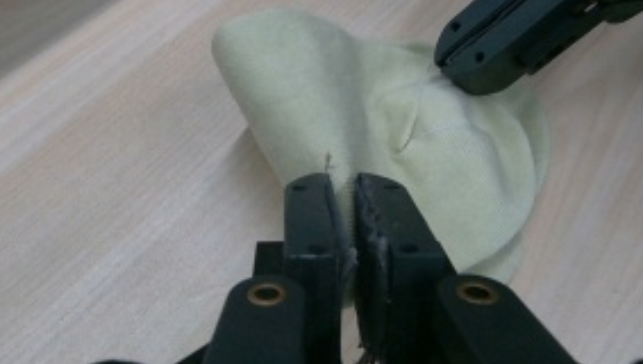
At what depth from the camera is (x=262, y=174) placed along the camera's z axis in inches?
6.39

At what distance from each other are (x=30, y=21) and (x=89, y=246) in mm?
91

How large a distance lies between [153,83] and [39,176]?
48 mm

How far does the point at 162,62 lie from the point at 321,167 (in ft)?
0.337

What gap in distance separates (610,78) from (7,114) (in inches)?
8.64

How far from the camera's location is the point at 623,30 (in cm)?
20.3

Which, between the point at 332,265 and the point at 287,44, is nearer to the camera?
the point at 332,265

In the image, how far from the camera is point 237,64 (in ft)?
0.348

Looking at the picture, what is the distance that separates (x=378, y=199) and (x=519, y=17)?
0.083 metres

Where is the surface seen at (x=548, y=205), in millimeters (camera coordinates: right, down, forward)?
(77, 8, 169)

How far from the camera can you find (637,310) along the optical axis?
6.22 inches

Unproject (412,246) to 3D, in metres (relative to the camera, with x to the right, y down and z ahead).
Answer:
(0.013, 0.009, 0.072)

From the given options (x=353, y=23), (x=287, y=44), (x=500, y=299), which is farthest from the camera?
(x=353, y=23)

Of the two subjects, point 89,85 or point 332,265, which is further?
point 89,85

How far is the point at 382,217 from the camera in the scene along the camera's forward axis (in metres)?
0.080

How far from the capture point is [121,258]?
0.482ft

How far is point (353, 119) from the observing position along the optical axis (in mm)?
112

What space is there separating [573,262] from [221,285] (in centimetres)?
11.3

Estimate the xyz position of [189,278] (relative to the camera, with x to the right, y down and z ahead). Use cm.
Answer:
(-4.0, 2.9, 14.7)

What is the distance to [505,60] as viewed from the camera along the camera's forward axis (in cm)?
14.2

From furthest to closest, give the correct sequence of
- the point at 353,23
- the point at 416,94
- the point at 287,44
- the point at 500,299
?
the point at 353,23, the point at 416,94, the point at 287,44, the point at 500,299

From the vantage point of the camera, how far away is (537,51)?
141mm
